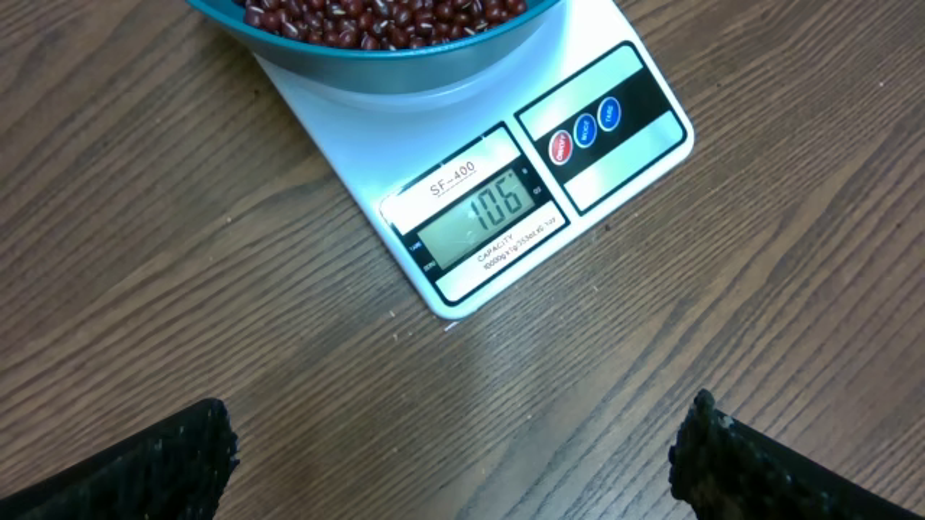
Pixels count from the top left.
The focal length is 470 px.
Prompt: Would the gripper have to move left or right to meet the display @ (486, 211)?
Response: Should be right.

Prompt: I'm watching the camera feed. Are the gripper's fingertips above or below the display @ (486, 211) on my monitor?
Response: The gripper's fingertips appear below the display @ (486, 211) in the image.

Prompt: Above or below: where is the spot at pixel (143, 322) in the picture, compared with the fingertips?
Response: The spot at pixel (143, 322) appears above the fingertips in the picture.

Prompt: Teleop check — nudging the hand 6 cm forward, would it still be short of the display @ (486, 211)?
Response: Yes

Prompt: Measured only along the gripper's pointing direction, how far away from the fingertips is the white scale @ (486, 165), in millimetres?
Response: 136 mm.

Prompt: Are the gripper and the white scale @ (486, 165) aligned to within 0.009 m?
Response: No

